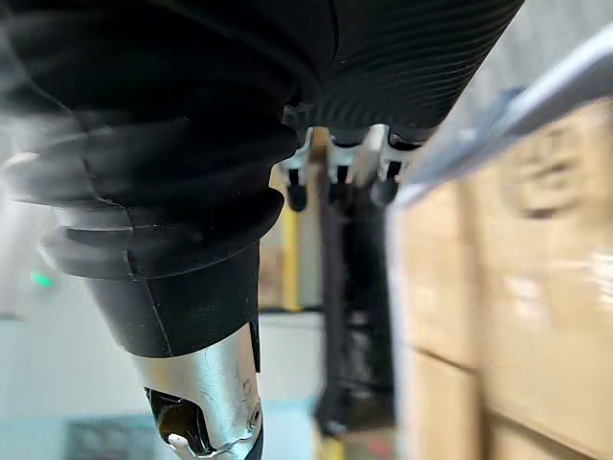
**Question:** Of the spot at (390,17) and the spot at (228,376), which sits deeper in the scene?
**Answer:** The spot at (228,376).

**Question:** Which of these is closer to the viewer: the spot at (391,193) or the spot at (404,125)?
**Answer:** The spot at (404,125).

**Question:** How far is it from the spot at (390,17) over to the spot at (391,193)?
**Answer:** 13.0 centimeters.

